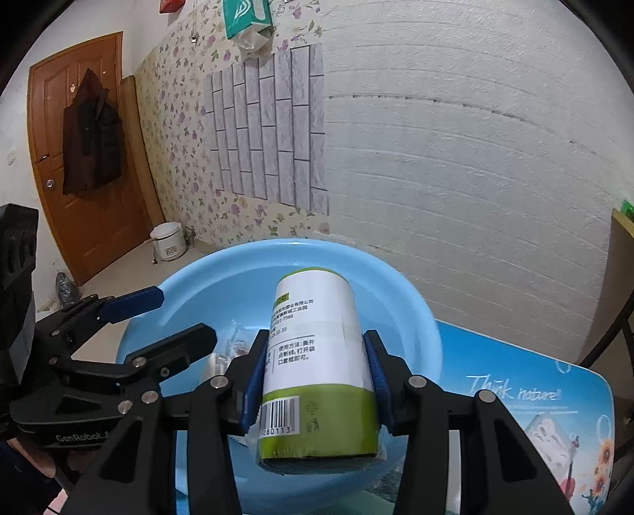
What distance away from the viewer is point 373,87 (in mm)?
499

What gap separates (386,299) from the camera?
0.212 metres

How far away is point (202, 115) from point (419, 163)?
3.274ft

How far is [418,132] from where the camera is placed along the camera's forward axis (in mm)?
512

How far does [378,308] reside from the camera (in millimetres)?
222

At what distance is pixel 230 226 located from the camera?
1217mm

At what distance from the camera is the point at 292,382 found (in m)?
0.077

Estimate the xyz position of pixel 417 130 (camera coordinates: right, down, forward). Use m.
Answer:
(0.257, -0.365, 0.509)

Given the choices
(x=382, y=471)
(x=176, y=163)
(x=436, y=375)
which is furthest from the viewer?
(x=176, y=163)

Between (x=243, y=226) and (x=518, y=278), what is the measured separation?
116.8cm

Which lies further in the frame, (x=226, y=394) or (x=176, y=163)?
(x=176, y=163)

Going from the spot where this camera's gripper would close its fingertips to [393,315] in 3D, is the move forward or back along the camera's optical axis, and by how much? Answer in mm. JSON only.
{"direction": "forward", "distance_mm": 72}

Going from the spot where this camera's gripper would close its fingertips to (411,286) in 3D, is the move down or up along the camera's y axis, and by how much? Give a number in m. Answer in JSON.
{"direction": "up", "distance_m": 0.024}

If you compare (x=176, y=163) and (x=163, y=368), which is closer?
(x=163, y=368)

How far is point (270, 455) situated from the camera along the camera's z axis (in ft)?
0.197

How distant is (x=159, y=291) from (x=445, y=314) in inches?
32.72

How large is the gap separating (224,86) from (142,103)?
1134 mm

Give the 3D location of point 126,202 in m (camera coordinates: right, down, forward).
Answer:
(-1.600, -0.583, 1.496)

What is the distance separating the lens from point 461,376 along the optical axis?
21.5 cm

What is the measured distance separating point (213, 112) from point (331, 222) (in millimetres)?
749

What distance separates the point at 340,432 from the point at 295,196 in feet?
2.867

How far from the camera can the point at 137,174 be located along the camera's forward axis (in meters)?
1.461

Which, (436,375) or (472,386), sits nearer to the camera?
(436,375)

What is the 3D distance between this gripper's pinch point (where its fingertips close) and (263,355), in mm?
41

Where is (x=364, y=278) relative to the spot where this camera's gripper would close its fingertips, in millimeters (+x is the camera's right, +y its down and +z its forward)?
(45, -30, 109)

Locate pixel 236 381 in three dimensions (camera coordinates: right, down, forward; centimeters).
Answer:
(-2.9, 3.9, 7.6)

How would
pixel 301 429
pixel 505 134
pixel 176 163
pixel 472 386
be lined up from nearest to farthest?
pixel 301 429
pixel 472 386
pixel 505 134
pixel 176 163
